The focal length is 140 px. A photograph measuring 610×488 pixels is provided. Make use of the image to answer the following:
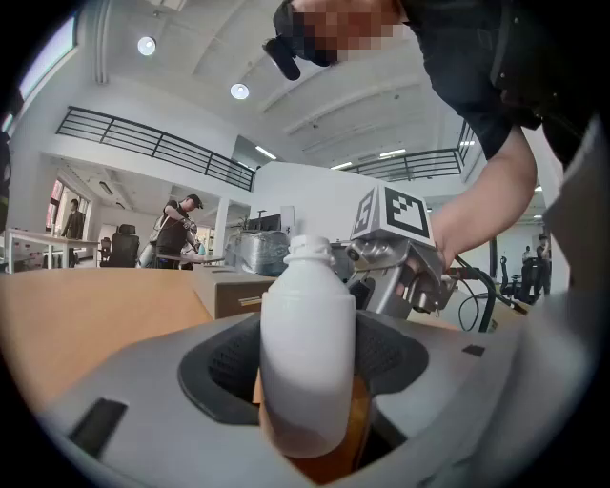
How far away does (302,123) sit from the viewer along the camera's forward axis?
20.215 ft

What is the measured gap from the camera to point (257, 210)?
5348mm

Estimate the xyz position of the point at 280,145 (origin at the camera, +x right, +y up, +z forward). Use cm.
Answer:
(-132.3, 526.3, 699.5)

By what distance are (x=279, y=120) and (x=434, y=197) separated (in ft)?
25.502

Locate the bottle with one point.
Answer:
[307, 352]

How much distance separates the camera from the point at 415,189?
12.825 feet

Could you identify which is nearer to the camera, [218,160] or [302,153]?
[218,160]

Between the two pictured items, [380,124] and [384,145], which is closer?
[380,124]

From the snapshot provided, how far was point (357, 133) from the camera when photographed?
6.461 meters

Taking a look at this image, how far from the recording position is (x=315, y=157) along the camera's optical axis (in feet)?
29.017

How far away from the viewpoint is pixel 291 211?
3619mm

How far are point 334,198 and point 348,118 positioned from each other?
564.3 centimetres

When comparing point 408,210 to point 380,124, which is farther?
point 380,124

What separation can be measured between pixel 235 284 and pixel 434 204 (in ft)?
21.178

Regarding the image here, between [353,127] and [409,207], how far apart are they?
28.658 feet

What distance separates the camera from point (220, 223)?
4.982 meters

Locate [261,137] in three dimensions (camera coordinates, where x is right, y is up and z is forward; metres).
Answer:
(-2.155, 5.167, 6.120)

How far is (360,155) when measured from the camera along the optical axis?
306.96 inches
